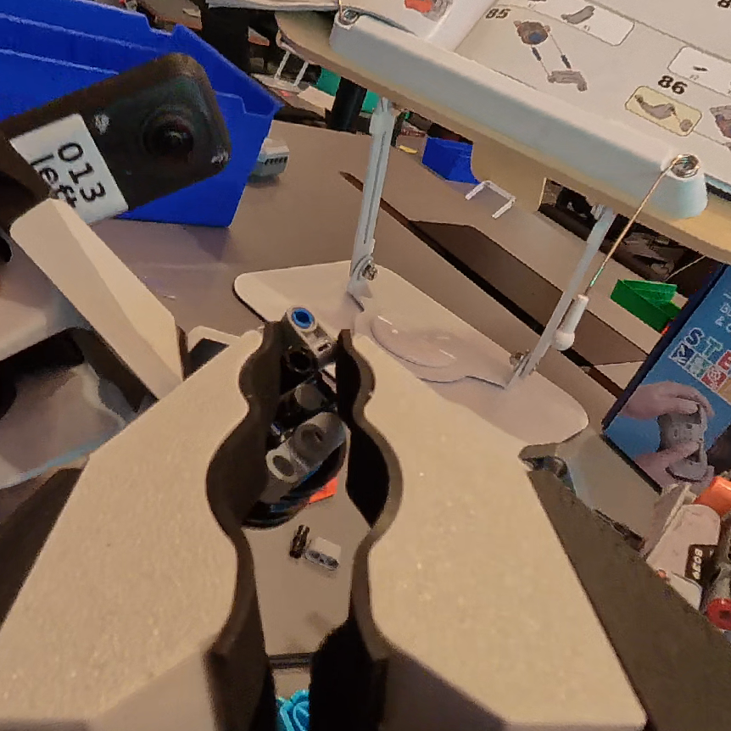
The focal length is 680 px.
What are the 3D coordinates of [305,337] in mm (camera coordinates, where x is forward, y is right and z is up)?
(147, -13, 5)

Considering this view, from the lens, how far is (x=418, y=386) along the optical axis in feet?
0.37

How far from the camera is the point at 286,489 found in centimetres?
13.5

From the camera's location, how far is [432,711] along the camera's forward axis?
0.07 meters

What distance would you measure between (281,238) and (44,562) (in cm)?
51.0

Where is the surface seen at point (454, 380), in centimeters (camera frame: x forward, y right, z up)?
(45.3, 5.6, -1.2)

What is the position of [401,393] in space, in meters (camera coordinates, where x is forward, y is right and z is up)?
(0.112, 0.005, -0.005)

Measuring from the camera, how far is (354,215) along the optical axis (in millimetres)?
676

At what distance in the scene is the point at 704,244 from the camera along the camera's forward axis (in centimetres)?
32.9

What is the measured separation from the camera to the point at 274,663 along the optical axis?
0.23m

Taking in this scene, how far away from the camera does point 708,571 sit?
0.658ft

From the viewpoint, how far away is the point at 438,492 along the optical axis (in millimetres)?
91

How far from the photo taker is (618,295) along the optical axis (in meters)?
2.08
